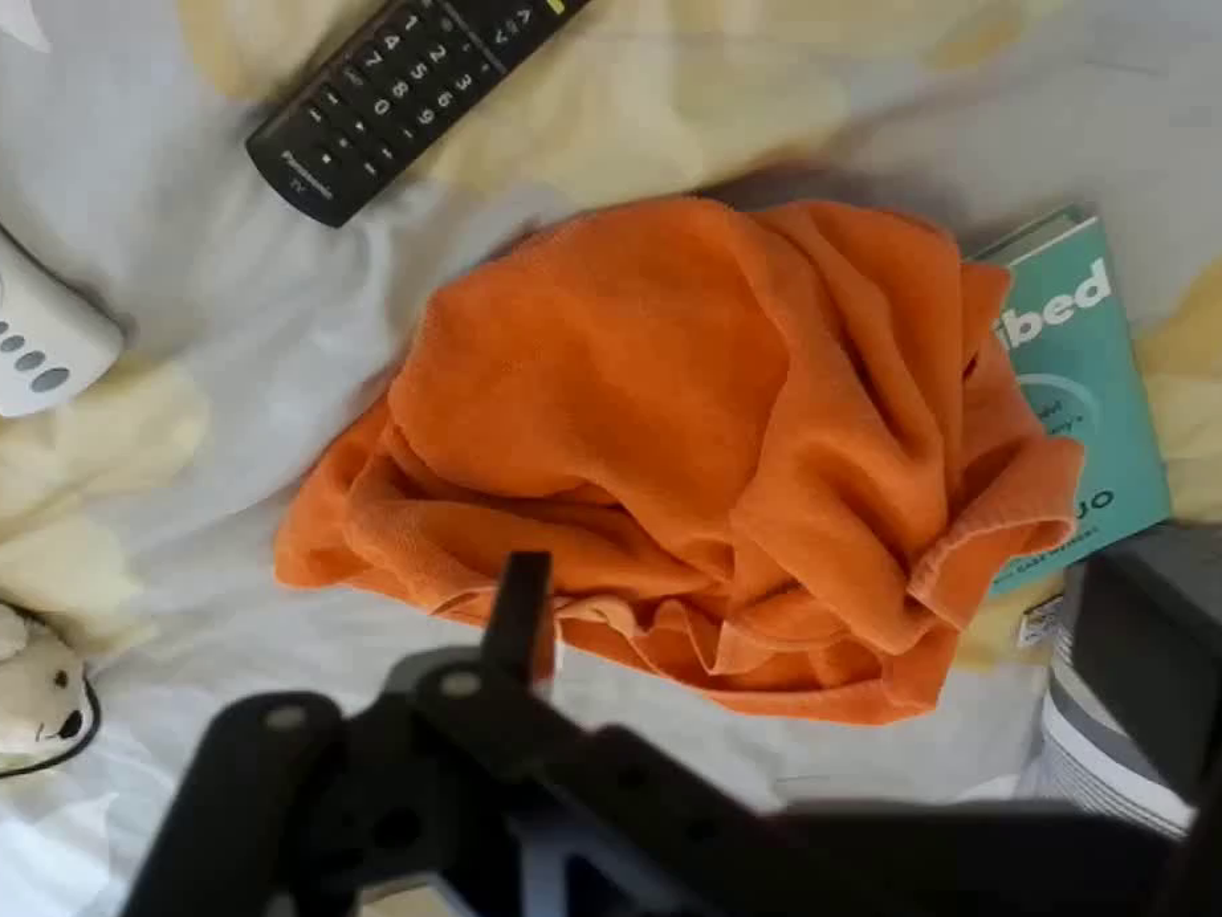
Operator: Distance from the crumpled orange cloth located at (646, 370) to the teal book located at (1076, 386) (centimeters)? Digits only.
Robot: 26.9
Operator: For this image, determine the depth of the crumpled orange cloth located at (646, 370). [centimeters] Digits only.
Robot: 42.2
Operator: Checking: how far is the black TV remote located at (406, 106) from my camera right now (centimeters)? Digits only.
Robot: 39.4
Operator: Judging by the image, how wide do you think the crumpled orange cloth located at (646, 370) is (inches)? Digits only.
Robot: 12.0
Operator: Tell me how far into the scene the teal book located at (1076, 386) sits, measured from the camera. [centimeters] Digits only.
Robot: 54.1
